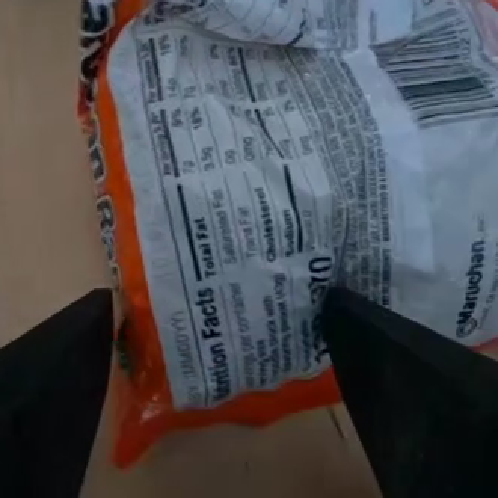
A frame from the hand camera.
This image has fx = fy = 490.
<question>Which way, left or right in the camera's view, would the packet at [320, 133] move if kicked on the side turned toward the barcode?</question>
<answer>left</answer>
<question>The barcode should sit in the middle of the final image. Adding canvas is not allowed, only trimming: which side, right or left?</question>
<answer>left</answer>
